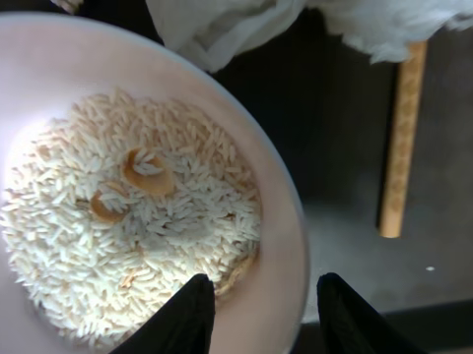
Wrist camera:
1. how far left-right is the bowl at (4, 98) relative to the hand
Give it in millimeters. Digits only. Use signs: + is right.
-75
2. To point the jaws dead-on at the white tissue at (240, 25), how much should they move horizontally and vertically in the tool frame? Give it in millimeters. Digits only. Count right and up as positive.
[-5, 71]
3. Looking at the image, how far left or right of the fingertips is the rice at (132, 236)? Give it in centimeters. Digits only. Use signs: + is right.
-4.4
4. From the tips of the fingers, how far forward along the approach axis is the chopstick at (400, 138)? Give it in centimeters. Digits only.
3.8
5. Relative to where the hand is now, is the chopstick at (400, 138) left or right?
right
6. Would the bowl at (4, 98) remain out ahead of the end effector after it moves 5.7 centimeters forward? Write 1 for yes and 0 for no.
0
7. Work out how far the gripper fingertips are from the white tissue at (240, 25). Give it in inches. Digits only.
3.1
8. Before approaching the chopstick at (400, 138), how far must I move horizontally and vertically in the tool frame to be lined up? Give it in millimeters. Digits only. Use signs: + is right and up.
[50, 35]
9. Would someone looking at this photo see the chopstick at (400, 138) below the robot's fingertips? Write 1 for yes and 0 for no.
0
